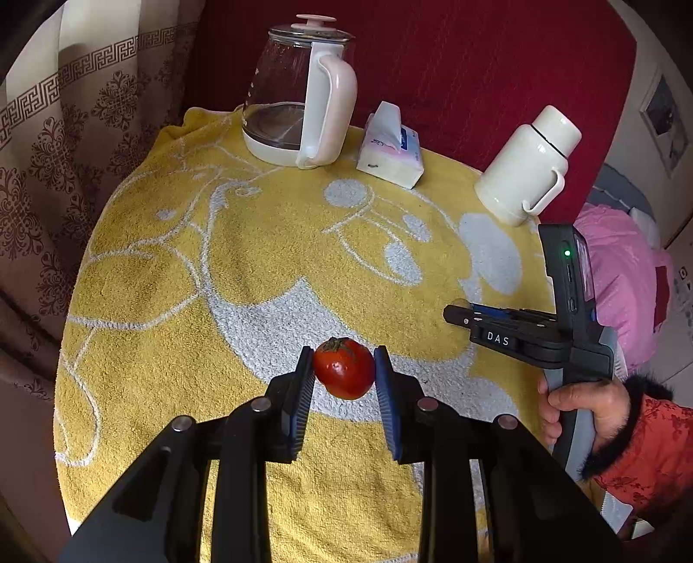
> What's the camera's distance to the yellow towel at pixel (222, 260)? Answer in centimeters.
22.9 cm from the camera.
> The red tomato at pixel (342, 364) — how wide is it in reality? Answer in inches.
Around 1.2 in, I'd say.
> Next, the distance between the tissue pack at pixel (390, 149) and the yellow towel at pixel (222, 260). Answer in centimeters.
Around 26.8 cm.
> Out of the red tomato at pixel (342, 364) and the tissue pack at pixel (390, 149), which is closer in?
The red tomato is closest.
